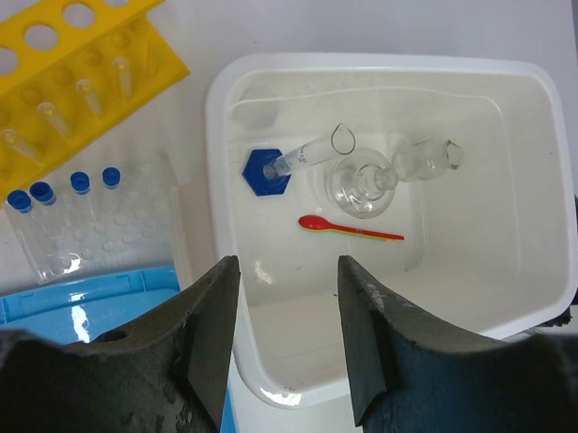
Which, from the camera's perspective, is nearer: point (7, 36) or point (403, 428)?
point (403, 428)

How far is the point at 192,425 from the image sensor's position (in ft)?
0.265

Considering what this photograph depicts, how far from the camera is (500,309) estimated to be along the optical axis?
1.087ft

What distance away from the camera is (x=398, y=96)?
1.082 ft

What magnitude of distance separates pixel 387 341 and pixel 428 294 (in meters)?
0.366

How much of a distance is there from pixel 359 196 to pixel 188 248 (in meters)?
0.206

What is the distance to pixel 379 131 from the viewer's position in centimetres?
45.7

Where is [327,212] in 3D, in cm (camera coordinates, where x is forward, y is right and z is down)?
(43.9, 4.6, -0.5)

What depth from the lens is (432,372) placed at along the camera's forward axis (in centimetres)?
5.0

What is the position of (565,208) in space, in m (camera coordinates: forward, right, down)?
(0.333, 0.256, -0.008)

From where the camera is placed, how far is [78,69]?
0.339 metres

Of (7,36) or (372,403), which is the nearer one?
(372,403)

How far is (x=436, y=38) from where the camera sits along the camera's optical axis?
50.7 cm

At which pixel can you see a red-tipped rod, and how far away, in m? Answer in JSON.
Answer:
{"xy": [348, 229], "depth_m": 0.446}

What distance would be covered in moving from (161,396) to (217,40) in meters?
0.407

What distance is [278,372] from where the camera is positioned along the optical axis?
24.9 cm

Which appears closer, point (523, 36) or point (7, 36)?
point (7, 36)

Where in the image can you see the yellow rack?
(71, 76)

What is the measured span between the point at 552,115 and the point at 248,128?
0.927 ft
